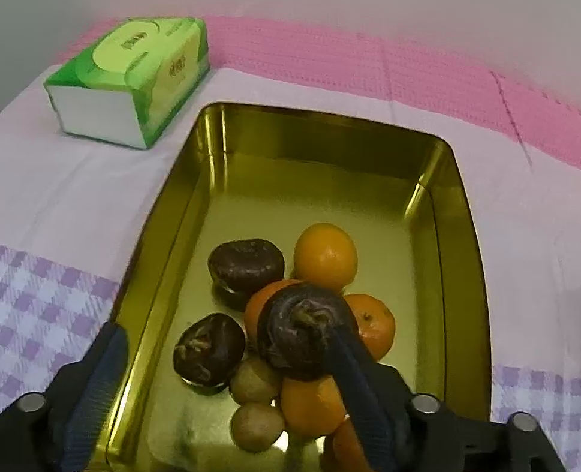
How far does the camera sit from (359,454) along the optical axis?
0.141m

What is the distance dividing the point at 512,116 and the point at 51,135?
1.631ft

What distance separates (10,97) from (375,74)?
0.736 metres

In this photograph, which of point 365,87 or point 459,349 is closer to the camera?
point 459,349

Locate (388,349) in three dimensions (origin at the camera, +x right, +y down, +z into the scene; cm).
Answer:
(5.3, 5.9, 18.3)

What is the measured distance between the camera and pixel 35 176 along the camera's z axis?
25.0 cm

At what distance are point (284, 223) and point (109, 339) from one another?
163mm

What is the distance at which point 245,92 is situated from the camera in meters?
0.329

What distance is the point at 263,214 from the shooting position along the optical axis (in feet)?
0.810

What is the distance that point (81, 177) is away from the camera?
252 mm

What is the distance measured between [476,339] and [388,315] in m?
0.050

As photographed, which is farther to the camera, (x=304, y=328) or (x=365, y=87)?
(x=365, y=87)

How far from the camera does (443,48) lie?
414 millimetres

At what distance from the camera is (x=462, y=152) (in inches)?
12.31

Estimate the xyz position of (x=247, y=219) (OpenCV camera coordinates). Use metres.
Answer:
(-0.028, -0.011, 0.243)

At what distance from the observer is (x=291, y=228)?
24.2cm

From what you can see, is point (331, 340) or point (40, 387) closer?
point (331, 340)

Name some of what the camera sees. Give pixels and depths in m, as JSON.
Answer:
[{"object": "dark mangosteen", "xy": [301, 333], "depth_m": 0.144}]
